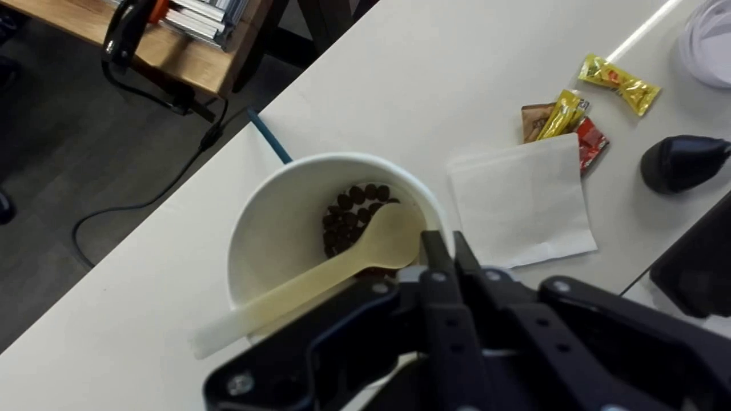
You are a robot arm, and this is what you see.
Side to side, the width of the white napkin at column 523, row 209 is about 12.3 cm.
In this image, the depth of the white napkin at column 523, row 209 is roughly 41.8 cm.
